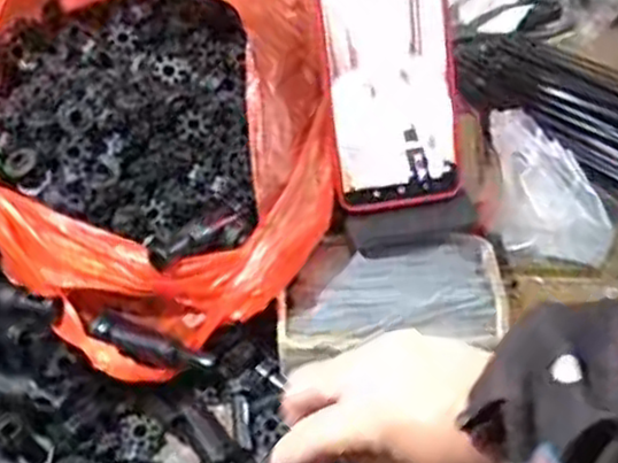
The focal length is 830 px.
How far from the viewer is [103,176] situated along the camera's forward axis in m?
0.469

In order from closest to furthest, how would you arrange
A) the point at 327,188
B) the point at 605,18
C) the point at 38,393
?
the point at 38,393 → the point at 327,188 → the point at 605,18

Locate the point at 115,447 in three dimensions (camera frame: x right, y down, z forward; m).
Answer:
(-0.100, 0.112, 0.440)

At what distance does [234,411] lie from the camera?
45.9 centimetres

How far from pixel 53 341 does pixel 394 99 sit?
23.3 cm

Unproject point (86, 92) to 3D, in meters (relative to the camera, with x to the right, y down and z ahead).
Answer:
(-0.130, -0.082, 0.483)

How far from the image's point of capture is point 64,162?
46.7 centimetres

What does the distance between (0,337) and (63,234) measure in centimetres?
6.4

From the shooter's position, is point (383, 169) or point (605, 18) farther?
point (605, 18)

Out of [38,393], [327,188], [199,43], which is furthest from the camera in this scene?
[199,43]

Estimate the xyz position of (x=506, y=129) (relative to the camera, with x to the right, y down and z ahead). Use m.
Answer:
(0.132, -0.068, 0.548)

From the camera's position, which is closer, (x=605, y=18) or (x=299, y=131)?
(x=299, y=131)

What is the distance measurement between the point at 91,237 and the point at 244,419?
0.128 meters

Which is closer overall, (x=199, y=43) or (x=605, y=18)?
(x=199, y=43)

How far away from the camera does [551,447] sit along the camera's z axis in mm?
319

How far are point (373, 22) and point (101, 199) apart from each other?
0.603 feet

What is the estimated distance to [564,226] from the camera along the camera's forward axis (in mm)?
509

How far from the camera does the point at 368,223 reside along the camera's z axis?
0.497 m

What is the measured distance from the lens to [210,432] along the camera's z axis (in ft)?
1.471

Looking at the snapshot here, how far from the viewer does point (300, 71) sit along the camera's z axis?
1.596 feet

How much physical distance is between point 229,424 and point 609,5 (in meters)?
0.547

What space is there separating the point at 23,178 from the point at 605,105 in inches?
16.56

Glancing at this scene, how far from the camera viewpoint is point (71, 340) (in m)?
0.446
